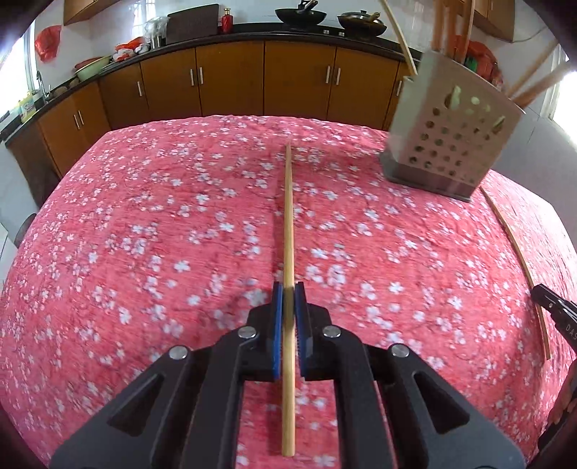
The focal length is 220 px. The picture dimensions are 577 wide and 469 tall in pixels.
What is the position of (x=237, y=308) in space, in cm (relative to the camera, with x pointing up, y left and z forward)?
(-4.2, 2.9, 12.0)

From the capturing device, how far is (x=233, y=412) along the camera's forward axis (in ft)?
0.14

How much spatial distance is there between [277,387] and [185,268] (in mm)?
92

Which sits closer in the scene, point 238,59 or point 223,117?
point 223,117

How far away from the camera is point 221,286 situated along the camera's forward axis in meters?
0.13

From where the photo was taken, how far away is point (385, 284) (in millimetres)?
135

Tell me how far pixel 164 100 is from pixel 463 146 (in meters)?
1.44

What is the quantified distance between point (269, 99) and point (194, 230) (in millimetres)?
1194

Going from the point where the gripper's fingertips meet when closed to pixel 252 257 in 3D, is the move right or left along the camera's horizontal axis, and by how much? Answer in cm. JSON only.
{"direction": "left", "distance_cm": 2.2}

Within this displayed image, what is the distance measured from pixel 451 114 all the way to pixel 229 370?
23.1cm

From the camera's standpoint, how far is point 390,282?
136mm

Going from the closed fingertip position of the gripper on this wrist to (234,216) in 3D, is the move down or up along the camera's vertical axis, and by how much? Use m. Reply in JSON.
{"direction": "up", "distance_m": 0.049}

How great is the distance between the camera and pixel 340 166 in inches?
8.36

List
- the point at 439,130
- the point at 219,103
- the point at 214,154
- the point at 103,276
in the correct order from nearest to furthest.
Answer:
the point at 103,276 < the point at 439,130 < the point at 214,154 < the point at 219,103

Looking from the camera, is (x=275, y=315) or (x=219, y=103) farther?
(x=219, y=103)

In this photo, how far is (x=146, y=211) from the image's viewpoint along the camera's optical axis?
0.16 m

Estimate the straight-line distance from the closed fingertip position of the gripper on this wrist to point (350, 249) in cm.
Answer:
5.5

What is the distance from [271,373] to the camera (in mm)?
65

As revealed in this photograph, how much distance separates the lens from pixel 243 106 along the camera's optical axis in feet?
3.62

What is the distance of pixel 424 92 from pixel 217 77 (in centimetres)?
120.8

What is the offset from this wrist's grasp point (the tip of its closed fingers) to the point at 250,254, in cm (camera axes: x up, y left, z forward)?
(2.3, 2.4, 1.3)

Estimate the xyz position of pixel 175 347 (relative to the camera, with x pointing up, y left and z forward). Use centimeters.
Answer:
(-4.0, 4.0, 6.5)

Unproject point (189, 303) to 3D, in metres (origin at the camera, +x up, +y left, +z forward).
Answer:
(-0.040, 0.059, 0.119)

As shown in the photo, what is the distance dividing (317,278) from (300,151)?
146 millimetres

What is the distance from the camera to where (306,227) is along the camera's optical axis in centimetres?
16.2

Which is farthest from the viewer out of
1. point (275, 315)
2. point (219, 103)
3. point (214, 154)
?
point (219, 103)

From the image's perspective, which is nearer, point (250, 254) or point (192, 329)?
point (192, 329)
